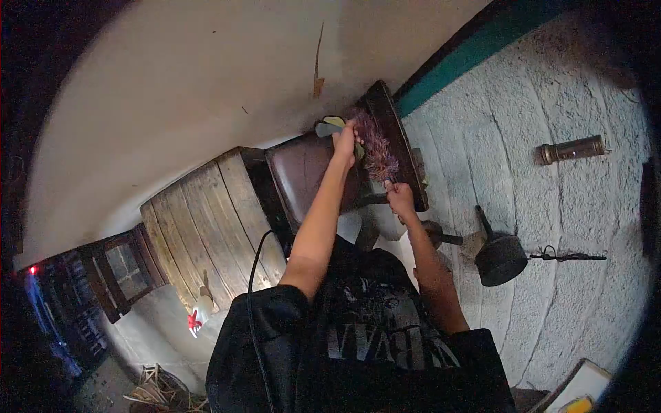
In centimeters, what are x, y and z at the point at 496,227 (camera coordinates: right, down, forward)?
(54.5, 5.8, 55.3)

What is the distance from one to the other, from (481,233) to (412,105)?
1.963ft

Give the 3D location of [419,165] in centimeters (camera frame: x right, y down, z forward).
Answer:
(35.3, -18.4, 81.2)

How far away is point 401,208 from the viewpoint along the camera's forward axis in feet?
1.65

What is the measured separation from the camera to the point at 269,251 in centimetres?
78.9

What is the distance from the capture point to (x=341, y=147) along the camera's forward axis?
0.46m

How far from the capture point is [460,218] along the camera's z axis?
0.77 m

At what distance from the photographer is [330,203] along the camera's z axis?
16.41 inches

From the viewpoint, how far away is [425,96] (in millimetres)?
679

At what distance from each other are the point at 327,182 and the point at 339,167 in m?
0.05

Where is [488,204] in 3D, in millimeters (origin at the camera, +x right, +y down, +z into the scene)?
(519, -16, 572)

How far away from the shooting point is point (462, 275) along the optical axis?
0.85m

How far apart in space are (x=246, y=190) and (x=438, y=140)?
78.3 centimetres

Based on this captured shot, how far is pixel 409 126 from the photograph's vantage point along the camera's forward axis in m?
0.93

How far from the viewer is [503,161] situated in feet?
1.50
